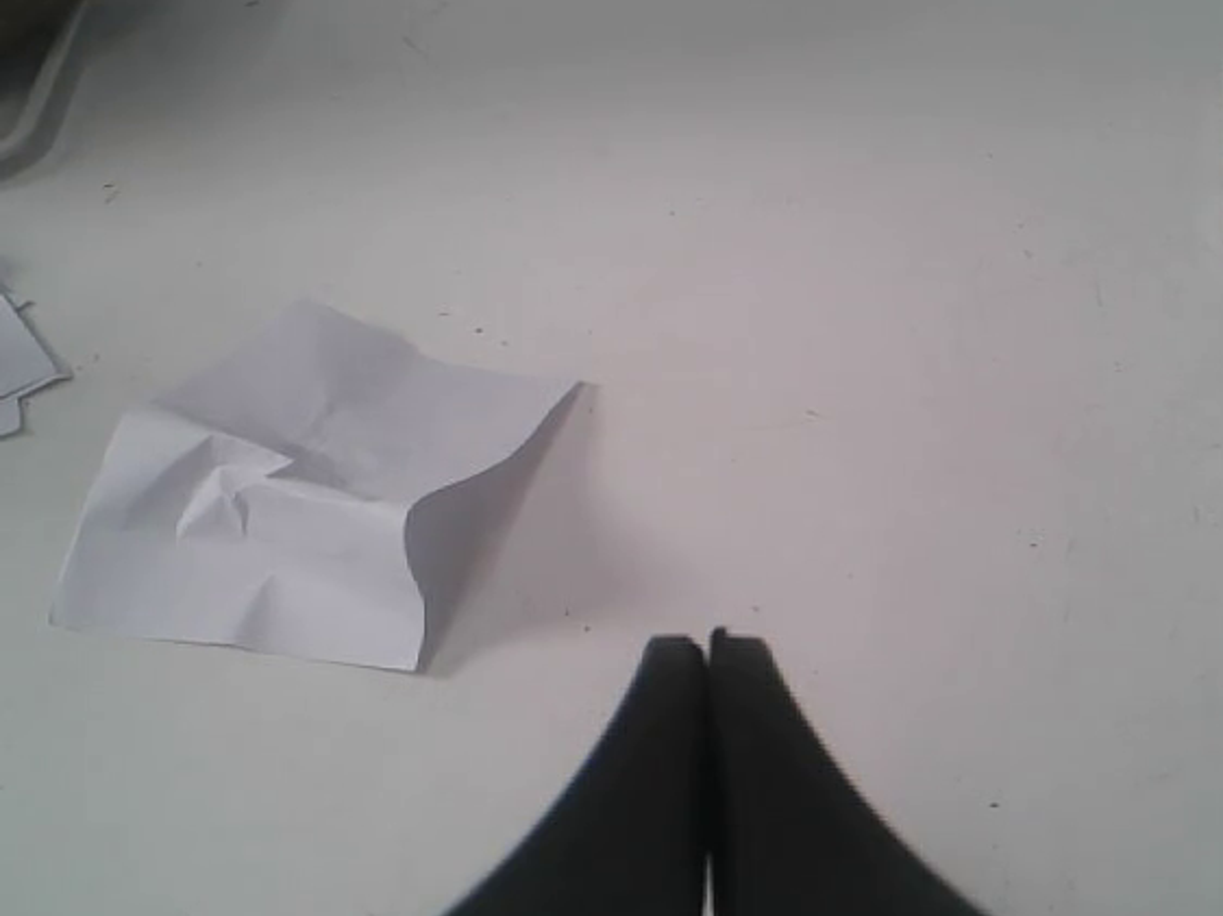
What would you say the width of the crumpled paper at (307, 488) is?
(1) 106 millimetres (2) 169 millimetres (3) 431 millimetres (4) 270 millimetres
1
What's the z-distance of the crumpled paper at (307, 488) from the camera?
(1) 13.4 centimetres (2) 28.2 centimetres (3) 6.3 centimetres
2
